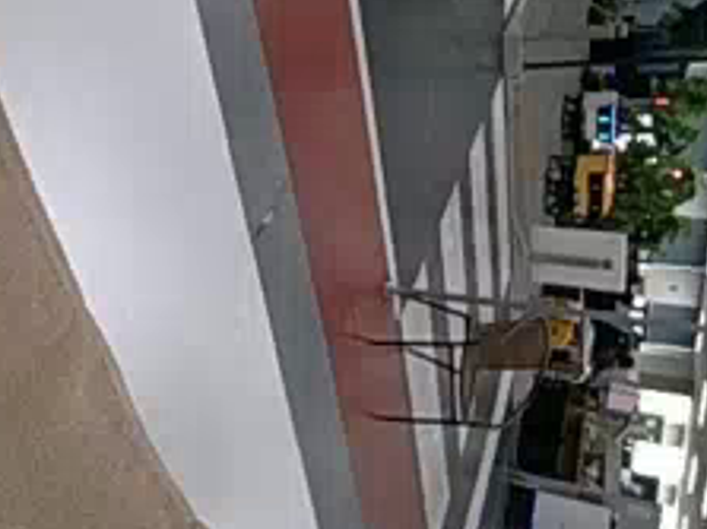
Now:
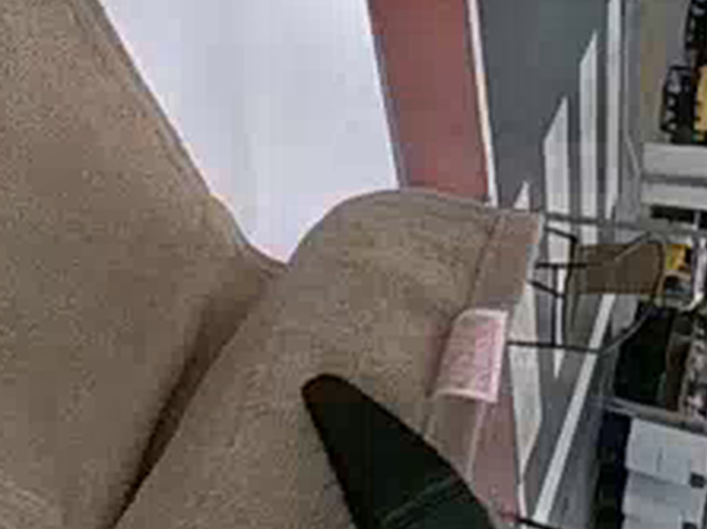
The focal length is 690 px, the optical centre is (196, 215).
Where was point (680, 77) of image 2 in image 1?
[558, 166]
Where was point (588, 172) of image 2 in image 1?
[481, 254]
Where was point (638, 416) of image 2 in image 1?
[541, 488]
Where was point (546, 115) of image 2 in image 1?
[441, 199]
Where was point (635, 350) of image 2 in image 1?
[533, 423]
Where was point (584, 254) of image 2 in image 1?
[479, 332]
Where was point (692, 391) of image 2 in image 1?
[589, 461]
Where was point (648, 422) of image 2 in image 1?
[550, 495]
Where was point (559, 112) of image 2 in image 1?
[452, 197]
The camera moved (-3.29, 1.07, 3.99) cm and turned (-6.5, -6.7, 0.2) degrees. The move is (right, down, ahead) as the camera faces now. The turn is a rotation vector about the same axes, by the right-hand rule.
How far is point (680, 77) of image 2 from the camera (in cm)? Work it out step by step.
In image 1: (558, 166)
Lens distortion: small
Corrected for the turn = (558, 166) rotated by (6.5, 6.7, -0.2) degrees = (675, 78)
Disparity in x = 675 − 680 = -5 px, too small to triangulate
Depth ≈ 815.5 cm
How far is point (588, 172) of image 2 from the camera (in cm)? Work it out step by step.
In image 1: (481, 254)
Lens distortion: small
Corrected for the turn = (481, 254) rotated by (6.5, 6.7, -0.2) degrees = (581, 174)
Disparity in x = 581 − 588 = -7 px, too small to triangulate
Depth ≈ 544.3 cm
